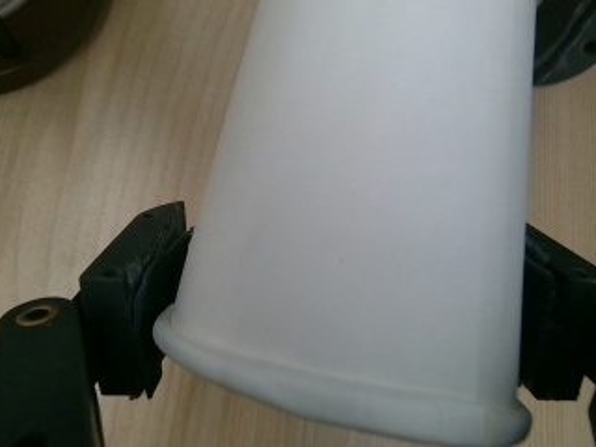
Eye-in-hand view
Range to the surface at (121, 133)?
approx. 16.1 cm
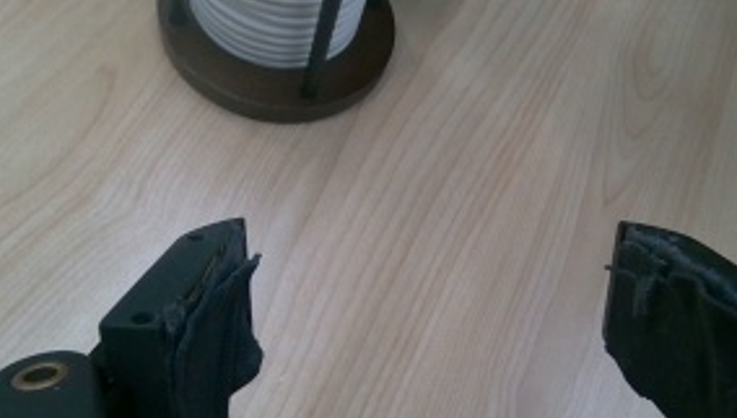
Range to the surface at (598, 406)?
approx. 22.5 cm
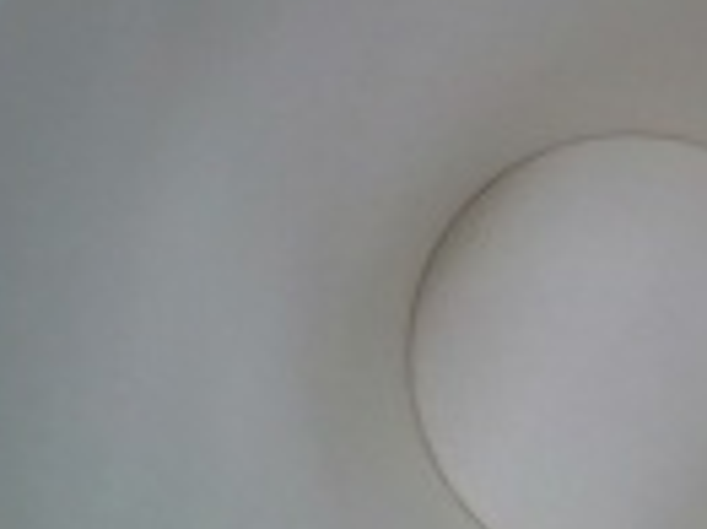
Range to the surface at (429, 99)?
approx. 12.8 cm
